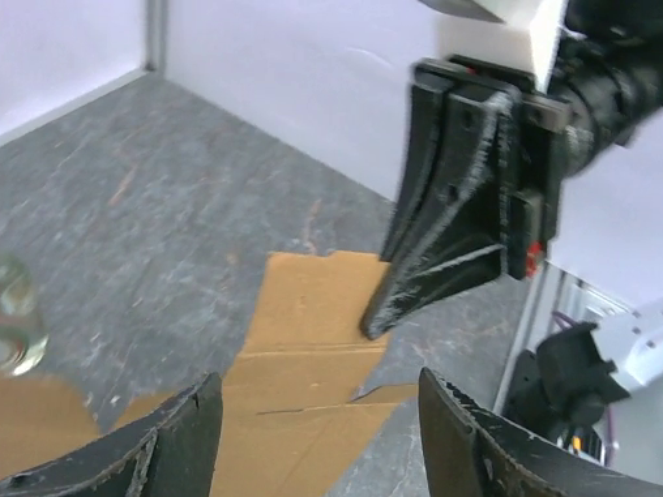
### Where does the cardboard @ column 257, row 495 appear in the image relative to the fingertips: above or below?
below

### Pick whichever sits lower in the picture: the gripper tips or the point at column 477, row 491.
the point at column 477, row 491

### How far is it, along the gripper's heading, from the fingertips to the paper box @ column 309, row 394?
about 65 mm

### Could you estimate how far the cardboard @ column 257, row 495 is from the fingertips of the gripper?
about 240 mm

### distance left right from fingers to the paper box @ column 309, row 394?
6 mm left

